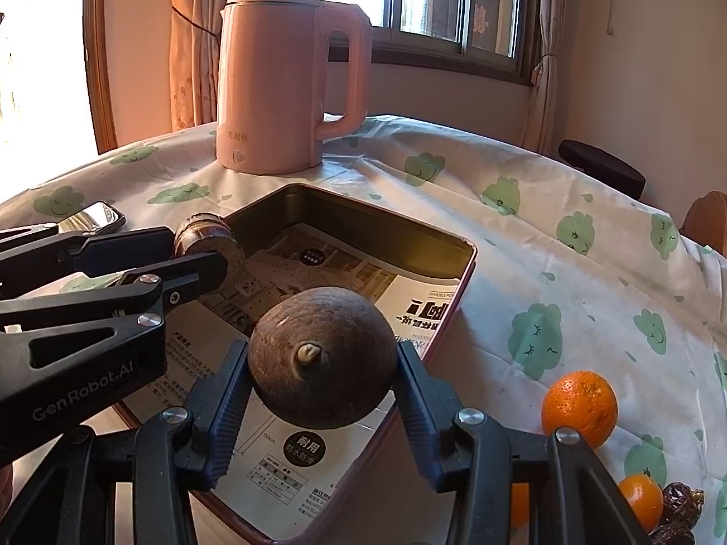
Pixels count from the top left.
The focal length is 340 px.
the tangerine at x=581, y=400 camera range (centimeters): 12.0
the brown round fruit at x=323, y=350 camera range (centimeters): 9.0
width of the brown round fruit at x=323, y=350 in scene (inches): 1.8
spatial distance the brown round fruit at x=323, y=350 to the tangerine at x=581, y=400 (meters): 0.137
